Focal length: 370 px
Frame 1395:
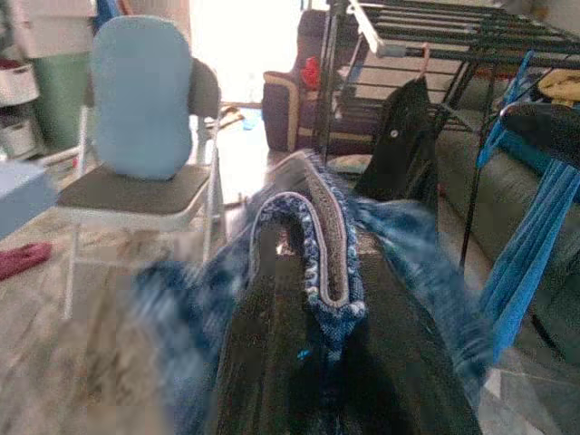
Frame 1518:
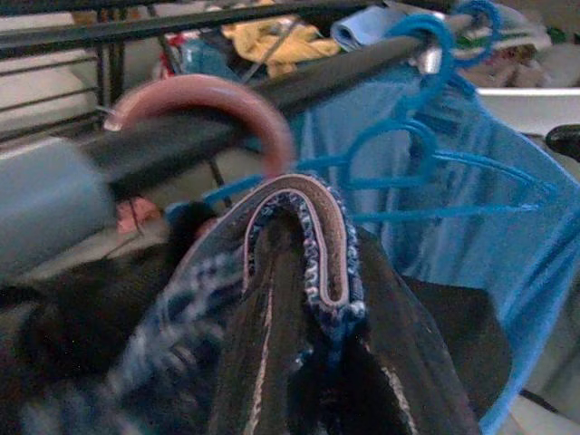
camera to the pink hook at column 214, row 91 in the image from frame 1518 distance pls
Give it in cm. 11.5
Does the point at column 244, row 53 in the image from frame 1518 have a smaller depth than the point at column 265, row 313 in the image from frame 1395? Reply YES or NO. NO
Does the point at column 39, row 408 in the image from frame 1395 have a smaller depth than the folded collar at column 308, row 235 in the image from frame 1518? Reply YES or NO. NO
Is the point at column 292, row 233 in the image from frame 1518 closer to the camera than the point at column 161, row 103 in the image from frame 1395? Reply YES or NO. YES
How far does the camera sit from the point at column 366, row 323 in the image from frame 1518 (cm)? 6.1
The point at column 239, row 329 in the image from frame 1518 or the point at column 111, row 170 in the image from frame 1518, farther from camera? point at column 111, row 170 in the image from frame 1518
